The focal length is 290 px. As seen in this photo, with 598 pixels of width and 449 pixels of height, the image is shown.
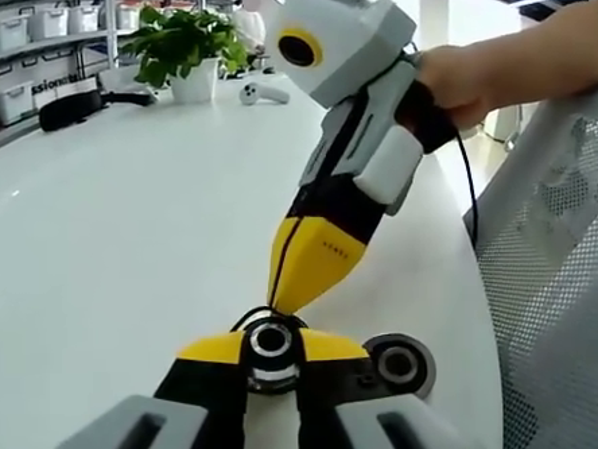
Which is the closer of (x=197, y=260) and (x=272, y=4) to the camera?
(x=197, y=260)

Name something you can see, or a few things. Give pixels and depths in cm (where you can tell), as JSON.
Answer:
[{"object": "mesh chair", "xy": [582, 281]}, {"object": "metal wheel", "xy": [270, 347], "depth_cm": 12.4}]

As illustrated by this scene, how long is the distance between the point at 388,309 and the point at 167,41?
0.765 metres

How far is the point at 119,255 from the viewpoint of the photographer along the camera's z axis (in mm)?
193

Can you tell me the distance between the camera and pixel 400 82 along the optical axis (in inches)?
4.61

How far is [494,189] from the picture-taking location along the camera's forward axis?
0.233m

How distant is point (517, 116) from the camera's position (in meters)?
3.097

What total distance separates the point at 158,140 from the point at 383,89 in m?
0.421

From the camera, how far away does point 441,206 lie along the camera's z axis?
27.0cm

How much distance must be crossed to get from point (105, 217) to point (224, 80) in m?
1.186

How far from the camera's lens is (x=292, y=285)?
128mm

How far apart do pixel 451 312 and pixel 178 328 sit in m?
0.169

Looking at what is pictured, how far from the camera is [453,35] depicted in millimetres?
3983

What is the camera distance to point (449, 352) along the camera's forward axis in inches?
5.38

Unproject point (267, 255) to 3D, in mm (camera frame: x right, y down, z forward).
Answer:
(-23, 23, 206)

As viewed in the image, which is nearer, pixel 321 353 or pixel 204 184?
pixel 321 353

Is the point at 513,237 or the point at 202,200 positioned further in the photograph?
the point at 202,200

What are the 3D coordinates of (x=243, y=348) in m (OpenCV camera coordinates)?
(-0.020, 0.047, 0.098)
